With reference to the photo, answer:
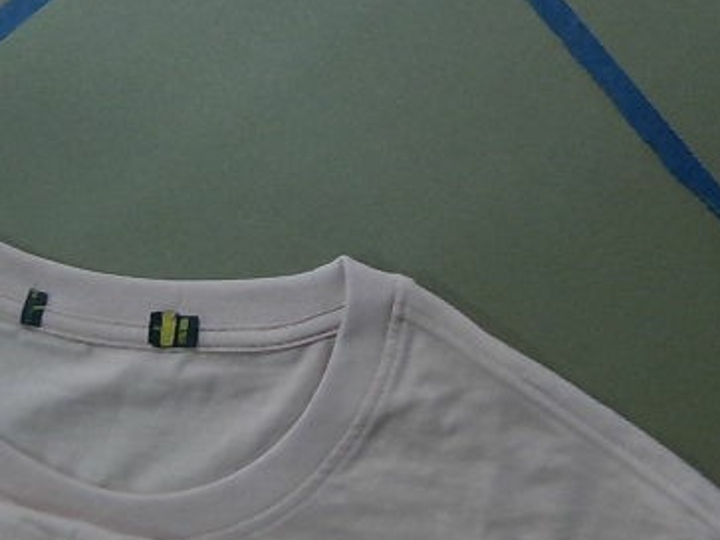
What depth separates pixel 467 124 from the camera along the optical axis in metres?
0.317

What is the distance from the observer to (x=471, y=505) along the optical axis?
316 millimetres

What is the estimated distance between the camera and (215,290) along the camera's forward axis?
1.040ft

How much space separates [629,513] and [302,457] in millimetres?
110

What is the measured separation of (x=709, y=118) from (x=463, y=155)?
0.270 feet

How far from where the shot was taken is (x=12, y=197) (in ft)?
1.038

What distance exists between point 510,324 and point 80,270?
0.492ft

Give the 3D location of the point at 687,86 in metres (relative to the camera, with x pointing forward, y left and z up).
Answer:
(0.316, -0.110, 0.062)

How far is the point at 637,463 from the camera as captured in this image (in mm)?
315

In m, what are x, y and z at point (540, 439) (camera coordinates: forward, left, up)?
(0.315, -0.060, -0.057)

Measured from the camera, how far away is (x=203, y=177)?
318 millimetres

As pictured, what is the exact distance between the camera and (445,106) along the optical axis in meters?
0.317

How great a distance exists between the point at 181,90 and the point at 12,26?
6.6 centimetres

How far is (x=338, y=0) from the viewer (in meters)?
0.318

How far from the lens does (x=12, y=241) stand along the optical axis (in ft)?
1.039

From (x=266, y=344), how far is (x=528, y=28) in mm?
141

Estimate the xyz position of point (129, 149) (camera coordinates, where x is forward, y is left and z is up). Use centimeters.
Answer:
(31.8, 8.1, 4.2)
